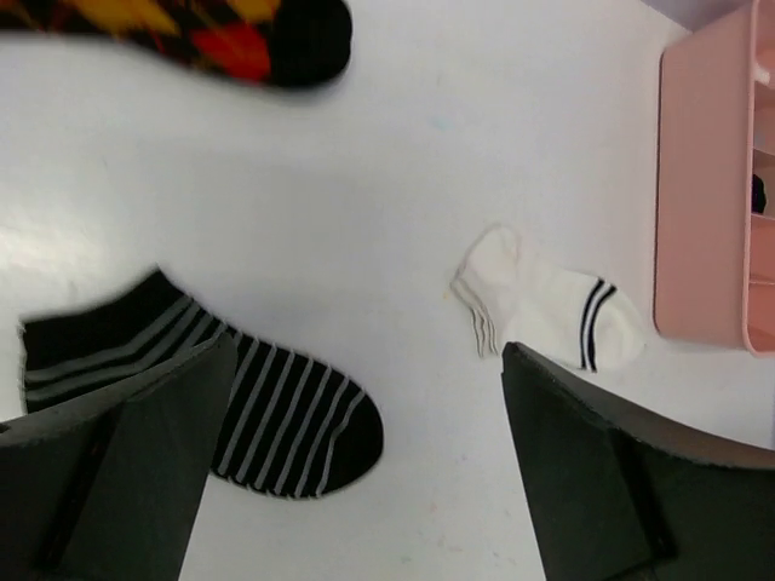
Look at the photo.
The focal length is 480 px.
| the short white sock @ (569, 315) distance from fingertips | 11.3 in |
